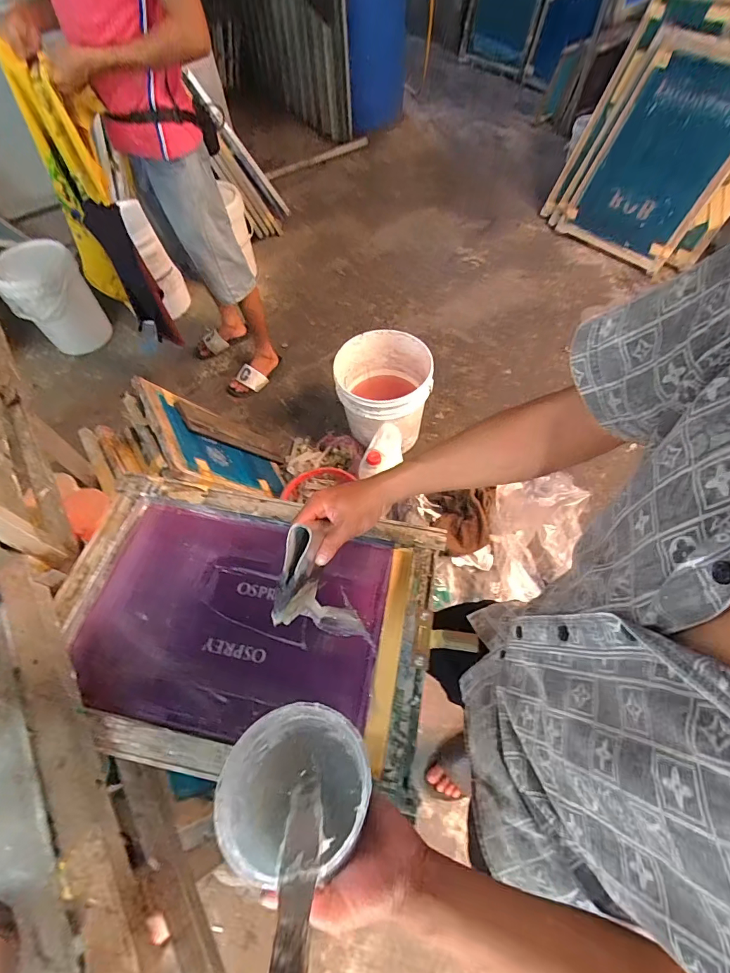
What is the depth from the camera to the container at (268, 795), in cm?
39.0
